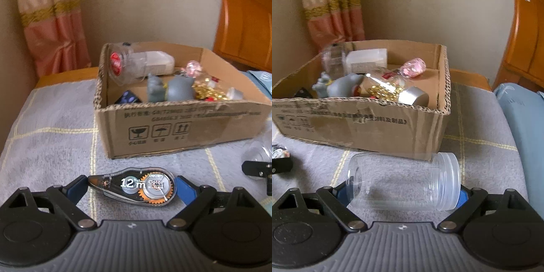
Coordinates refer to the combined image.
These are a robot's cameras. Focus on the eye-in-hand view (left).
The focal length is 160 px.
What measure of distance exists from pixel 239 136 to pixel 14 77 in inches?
26.39

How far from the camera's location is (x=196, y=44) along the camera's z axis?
773 mm

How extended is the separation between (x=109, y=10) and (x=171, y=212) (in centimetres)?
88.2

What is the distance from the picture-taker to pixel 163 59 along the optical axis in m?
0.282

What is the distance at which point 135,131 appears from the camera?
0.153 m

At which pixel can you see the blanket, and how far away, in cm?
[50, 130], 20.9 cm

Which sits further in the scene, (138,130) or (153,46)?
(153,46)

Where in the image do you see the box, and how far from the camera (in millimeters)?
(176, 130), 162 millimeters

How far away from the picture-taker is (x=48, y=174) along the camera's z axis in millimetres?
164

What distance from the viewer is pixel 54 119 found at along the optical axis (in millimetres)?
225

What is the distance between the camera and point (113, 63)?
247 mm

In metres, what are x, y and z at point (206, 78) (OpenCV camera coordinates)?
(0.114, -0.093, 0.222)

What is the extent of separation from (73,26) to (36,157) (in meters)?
0.576

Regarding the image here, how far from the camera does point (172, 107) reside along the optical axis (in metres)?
0.137

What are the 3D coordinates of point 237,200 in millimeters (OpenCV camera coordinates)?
(62, 38, 74)

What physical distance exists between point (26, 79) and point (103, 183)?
1.996 feet

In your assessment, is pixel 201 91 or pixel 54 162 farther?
pixel 201 91

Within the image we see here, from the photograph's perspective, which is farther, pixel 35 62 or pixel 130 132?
pixel 35 62

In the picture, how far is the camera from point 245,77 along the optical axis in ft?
0.697
